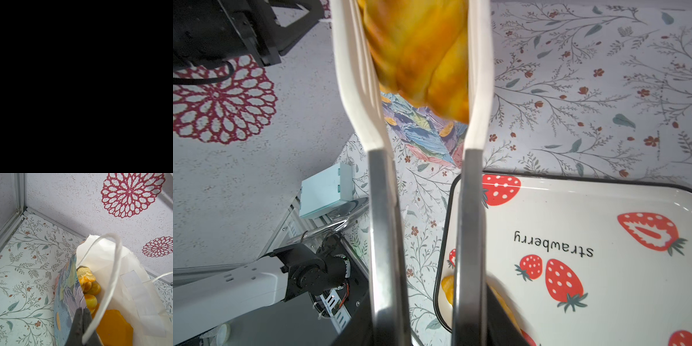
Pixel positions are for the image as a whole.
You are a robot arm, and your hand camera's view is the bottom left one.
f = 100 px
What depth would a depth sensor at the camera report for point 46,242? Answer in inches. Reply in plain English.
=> Roughly 16.5 inches.
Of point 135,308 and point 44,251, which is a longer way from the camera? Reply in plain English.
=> Point 44,251 is further.
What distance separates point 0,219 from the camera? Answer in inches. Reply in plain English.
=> Point 0,219 sits about 14.5 inches away.
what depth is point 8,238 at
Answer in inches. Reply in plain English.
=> It's 14.0 inches away.
